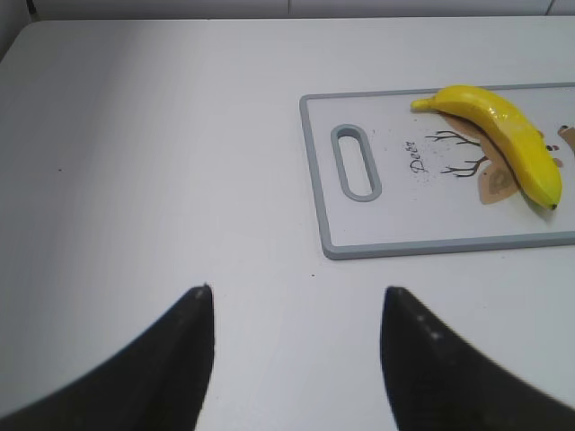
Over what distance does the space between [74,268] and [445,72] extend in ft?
1.59

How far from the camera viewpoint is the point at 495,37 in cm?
62.4

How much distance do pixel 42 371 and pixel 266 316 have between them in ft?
0.55

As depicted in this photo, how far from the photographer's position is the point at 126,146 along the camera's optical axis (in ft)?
1.57

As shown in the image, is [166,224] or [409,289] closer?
[409,289]

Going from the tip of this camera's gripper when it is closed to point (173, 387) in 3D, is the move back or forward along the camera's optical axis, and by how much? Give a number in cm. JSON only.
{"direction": "back", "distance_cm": 3.5}

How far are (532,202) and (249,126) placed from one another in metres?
0.30

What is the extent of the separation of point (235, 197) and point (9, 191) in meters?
0.22

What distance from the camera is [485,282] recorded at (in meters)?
0.38

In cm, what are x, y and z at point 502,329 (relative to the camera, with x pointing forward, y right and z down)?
(35.4, 16.9, 10.0)

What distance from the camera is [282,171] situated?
1.510 ft

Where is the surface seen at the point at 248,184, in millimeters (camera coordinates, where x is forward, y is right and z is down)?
(447, -43, -19)

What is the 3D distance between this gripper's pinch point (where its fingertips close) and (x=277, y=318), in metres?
0.24

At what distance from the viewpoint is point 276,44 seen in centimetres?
61.0

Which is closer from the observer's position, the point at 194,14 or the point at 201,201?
the point at 201,201

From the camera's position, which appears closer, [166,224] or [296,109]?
[166,224]

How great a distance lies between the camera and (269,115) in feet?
1.69

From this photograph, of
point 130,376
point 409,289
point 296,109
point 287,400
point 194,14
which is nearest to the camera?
point 130,376

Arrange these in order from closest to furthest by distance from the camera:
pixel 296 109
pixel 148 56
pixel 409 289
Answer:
pixel 409 289 < pixel 296 109 < pixel 148 56

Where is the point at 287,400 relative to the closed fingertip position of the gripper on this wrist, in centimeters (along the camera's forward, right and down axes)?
(19.7, -0.4, 10.9)

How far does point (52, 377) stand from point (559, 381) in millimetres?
372

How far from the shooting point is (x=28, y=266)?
0.38m

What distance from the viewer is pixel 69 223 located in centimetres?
41.3

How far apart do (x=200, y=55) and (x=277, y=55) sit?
10.2 centimetres

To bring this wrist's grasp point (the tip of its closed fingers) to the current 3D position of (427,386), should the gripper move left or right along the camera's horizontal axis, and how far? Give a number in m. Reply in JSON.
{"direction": "right", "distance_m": 0.024}

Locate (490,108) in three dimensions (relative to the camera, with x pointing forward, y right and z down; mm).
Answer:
(473, 213, -101)

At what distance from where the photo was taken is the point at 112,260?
1.273 feet
